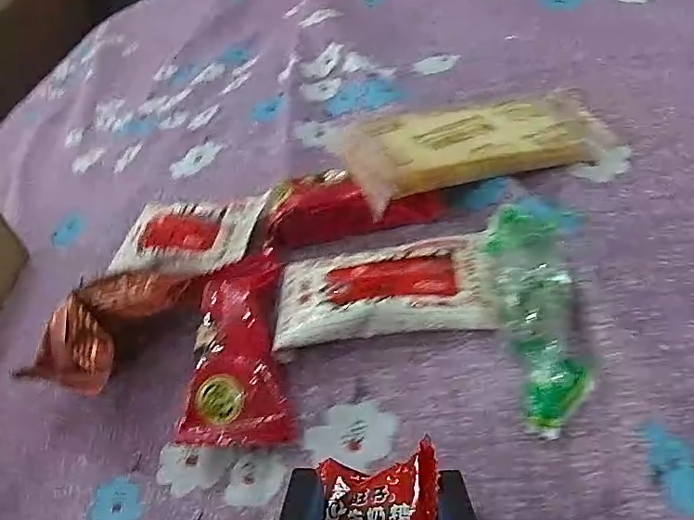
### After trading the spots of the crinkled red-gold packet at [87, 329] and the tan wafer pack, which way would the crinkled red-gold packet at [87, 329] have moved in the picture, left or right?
right

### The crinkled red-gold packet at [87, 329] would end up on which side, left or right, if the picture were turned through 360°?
left

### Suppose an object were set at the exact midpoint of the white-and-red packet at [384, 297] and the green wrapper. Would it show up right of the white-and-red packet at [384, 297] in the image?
yes

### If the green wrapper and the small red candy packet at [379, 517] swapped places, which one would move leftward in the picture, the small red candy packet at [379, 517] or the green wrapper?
the green wrapper

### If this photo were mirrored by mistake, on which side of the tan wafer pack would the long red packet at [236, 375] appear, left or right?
right

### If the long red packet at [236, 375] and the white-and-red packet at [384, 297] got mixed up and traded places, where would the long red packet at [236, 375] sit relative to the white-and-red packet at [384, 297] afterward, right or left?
right

